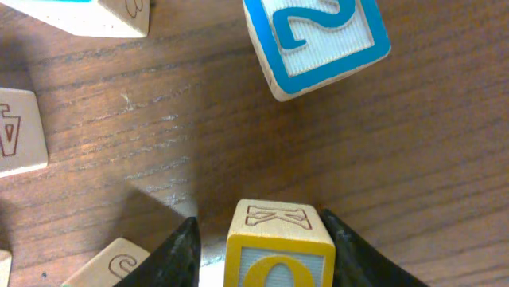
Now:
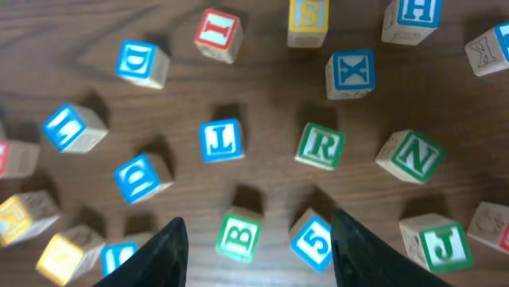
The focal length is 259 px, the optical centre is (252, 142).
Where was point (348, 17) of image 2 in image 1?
out of view
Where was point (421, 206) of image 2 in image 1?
out of view
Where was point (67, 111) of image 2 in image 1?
out of view
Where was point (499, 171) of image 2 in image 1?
out of view
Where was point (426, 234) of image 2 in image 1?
out of view
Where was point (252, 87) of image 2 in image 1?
out of view
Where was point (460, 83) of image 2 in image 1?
[246, 118]
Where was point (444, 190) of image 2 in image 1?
out of view
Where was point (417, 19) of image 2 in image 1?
out of view
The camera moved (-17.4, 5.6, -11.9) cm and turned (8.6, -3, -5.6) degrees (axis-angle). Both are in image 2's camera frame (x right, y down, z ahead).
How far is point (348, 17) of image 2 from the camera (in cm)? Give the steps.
Same point in image 1: out of view, so can't triangulate
Estimated depth ≈ 23.0 cm
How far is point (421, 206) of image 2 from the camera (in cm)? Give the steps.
Same point in image 1: out of view, so can't triangulate
Estimated depth ≈ 21.3 cm
